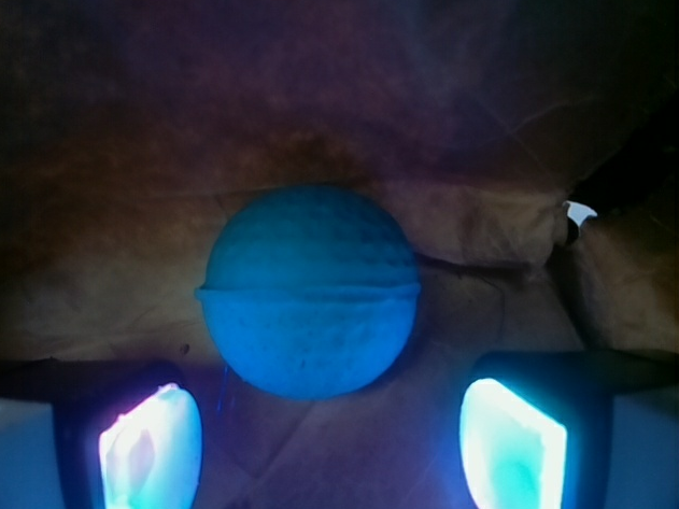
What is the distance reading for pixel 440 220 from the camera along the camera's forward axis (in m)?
0.078

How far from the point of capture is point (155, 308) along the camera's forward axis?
0.085m

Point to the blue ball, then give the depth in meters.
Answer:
(307, 288), 0.056 meters

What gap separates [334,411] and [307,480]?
1.4 cm

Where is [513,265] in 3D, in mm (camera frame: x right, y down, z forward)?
(36, 2, 74)

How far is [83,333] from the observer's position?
82mm

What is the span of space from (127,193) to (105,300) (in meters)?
0.029

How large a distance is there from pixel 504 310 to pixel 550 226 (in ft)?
0.071

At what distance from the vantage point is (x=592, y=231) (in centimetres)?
6.9

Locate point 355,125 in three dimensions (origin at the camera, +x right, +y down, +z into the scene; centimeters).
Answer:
(0.3, -2.2, 6.2)

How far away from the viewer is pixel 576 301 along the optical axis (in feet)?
0.251

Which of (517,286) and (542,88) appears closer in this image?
(542,88)

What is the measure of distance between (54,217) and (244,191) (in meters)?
0.042

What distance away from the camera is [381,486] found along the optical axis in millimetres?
63

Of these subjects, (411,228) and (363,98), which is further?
(411,228)

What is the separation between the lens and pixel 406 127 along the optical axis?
61mm

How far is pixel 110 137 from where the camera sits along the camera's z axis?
5.9 centimetres
